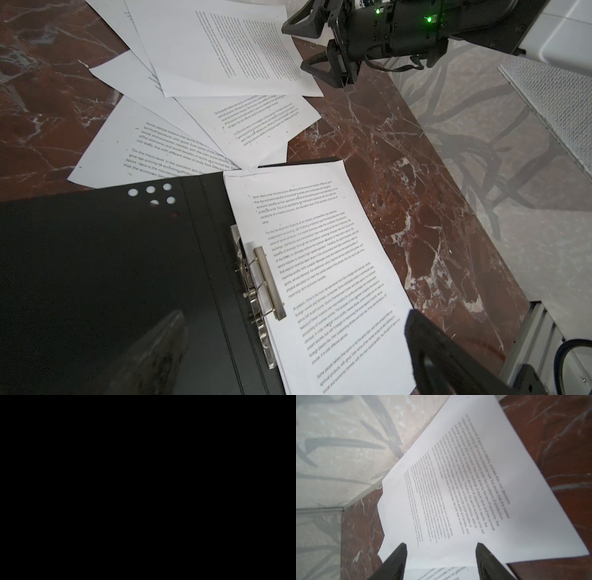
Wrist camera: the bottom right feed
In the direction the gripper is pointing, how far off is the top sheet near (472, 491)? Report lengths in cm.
6.3
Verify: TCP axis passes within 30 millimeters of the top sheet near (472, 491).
No.
